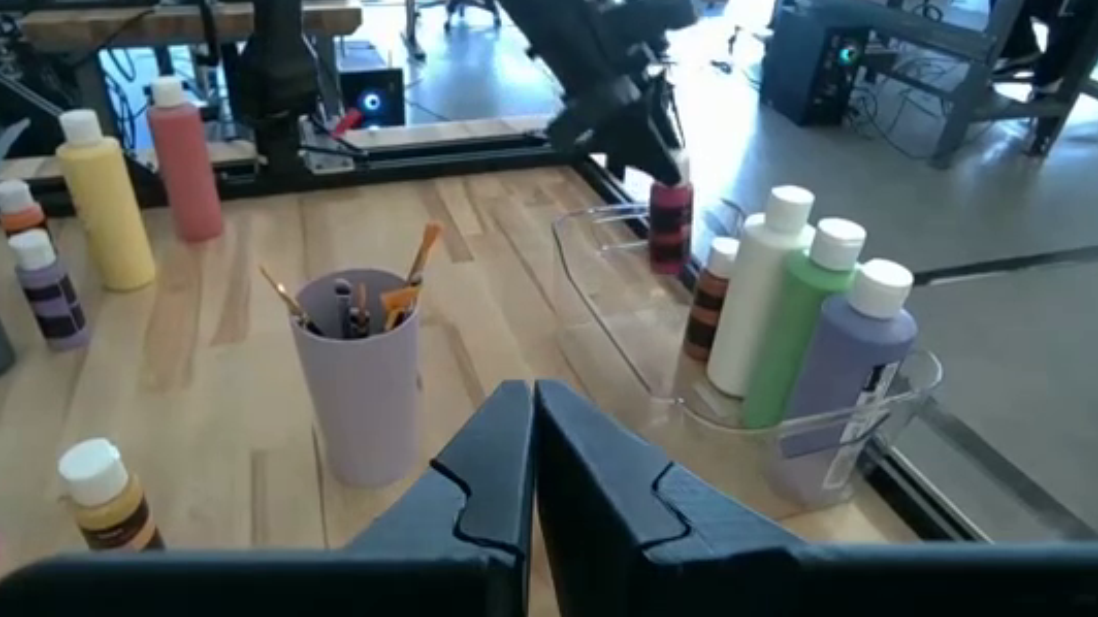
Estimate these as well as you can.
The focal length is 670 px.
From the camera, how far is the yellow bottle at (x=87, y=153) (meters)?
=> 0.554 m
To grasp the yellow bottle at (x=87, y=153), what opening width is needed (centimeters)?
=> 4.8 cm
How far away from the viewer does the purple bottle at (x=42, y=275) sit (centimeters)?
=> 51.1 cm
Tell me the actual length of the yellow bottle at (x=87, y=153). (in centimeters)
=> 16.4 cm
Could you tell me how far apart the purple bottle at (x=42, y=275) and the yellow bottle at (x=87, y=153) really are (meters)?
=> 0.113 m
